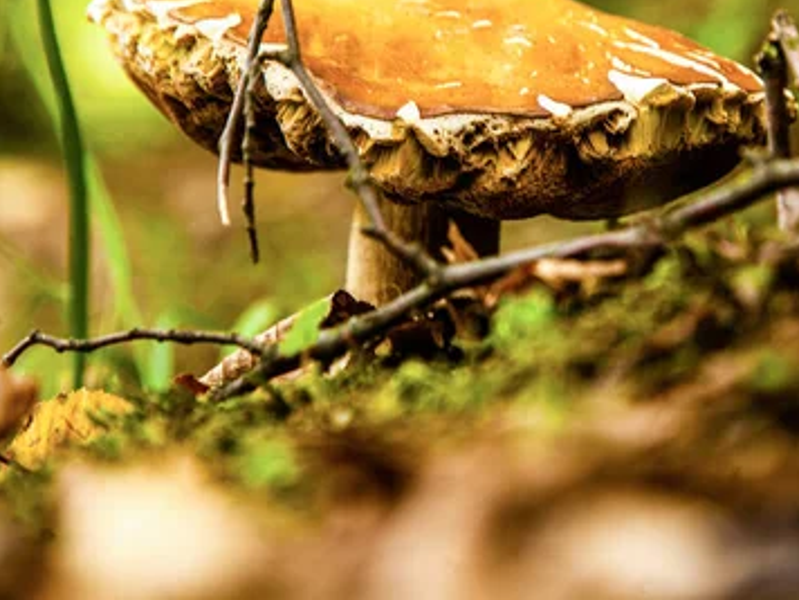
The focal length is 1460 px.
Of the two, the surface at x=465, y=91 and the surface at x=598, y=457, which one is farther back? -> the surface at x=465, y=91
Estimate how far the dead twig on ground at pixel x=126, y=340 lies from the mushroom at pixel x=445, y=100 in the physical scene. -> about 7.1 cm
Camera-to-mushroom at pixel x=445, y=100 range? -> about 27.3 cm
From the camera's point of view, which is nearer: the dead twig on ground at pixel x=126, y=340 or the surface at x=752, y=470? -> the surface at x=752, y=470
What's the depth to the surface at x=692, y=342? -> about 19.9 cm
distance the surface at x=752, y=470 and the surface at x=465, y=91 -> about 11.9 cm
